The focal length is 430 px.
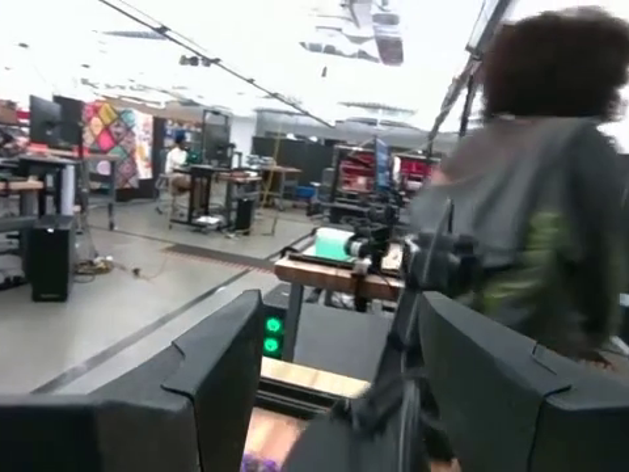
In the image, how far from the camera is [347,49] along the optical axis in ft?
17.141

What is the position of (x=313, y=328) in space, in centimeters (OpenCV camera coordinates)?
(-0.3, 37.0, 169.6)

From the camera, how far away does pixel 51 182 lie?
3.934 meters

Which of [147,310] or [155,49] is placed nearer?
[147,310]

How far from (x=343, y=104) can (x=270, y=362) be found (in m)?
5.128

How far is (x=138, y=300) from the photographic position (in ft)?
11.232

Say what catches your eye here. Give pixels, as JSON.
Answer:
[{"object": "person", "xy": [541, 197]}]

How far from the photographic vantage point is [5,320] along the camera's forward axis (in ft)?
9.155

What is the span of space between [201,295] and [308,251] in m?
1.955

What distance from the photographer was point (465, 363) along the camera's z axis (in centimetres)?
7.8

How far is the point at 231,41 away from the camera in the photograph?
5.452m

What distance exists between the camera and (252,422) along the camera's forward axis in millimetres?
696

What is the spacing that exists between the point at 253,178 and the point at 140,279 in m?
2.482

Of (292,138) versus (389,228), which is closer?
(389,228)

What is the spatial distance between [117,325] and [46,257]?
809mm

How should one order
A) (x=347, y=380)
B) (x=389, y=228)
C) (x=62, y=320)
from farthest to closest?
(x=62, y=320) → (x=389, y=228) → (x=347, y=380)

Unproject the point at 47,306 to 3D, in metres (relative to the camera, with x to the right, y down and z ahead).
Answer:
(-1.975, 0.520, 3.084)

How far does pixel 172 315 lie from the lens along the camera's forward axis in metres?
3.244
